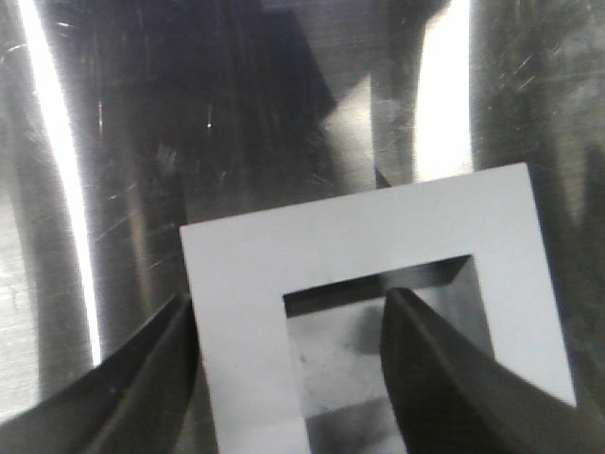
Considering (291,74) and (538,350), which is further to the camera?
(291,74)

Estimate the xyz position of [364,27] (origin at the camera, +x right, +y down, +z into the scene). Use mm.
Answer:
(31, -78, 203)

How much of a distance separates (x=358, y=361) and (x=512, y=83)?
0.151m

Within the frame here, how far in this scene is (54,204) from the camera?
174 mm

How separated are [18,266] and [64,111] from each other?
0.196 ft

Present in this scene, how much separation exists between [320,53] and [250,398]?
144 millimetres

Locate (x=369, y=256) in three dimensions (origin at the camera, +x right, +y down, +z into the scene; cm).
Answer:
(1.9, 1.2, 11.6)

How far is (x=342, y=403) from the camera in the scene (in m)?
0.125

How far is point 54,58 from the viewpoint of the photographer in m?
0.180

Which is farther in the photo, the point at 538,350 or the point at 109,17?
the point at 109,17

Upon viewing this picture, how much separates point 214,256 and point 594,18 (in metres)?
0.213

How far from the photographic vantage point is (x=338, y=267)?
0.377 feet

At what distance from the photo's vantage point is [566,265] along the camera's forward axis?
208 mm

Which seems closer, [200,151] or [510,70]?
[200,151]

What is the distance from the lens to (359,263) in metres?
0.115

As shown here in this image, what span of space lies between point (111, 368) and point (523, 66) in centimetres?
20.8

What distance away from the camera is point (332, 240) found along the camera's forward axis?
11.5cm

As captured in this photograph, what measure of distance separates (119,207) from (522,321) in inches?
5.55

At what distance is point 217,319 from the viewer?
0.359ft

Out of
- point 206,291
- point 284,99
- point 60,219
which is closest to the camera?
point 206,291

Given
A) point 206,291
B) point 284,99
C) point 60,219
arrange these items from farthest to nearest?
point 284,99, point 60,219, point 206,291

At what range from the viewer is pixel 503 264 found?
121mm

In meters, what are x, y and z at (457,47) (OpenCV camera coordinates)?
(0.073, -0.070, 0.208)
